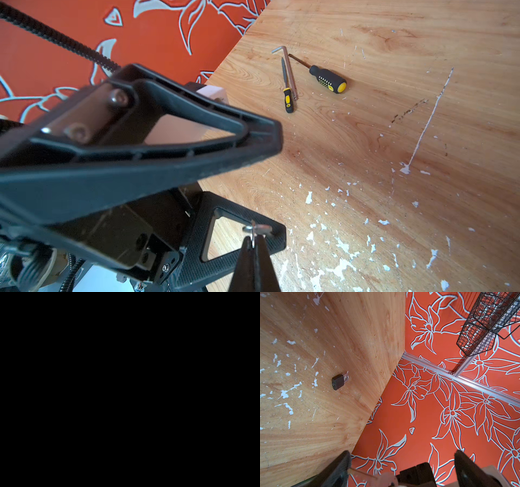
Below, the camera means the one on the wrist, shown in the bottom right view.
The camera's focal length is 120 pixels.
Pointing the fingers straight at the silver key at x=377, y=479 calls for a shift of 1.9 centimeters to the left and 1.1 centimeters down.
In this image, the depth of the silver key at x=377, y=479 is roughly 8.9 centimeters.
